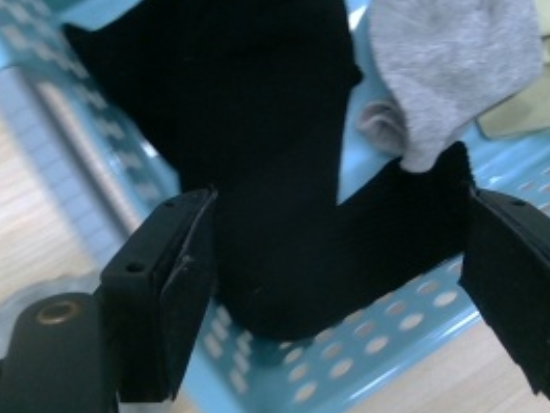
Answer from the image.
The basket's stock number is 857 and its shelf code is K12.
Q1. Pick the nearer of the soft grey sock at x=449, y=46 and the perforated blue plastic basket at x=345, y=358.
A1. The perforated blue plastic basket.

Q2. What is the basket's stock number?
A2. 857

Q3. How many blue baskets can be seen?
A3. There is one blue basket.

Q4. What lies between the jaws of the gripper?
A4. A black sock lies between the gripper's jaws.

Q5. Quick one: depth of pixel x=517, y=343?
A5. ~8.1 centimeters.

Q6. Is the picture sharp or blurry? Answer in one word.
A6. Blurry

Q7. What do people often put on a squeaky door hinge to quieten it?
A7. Oil

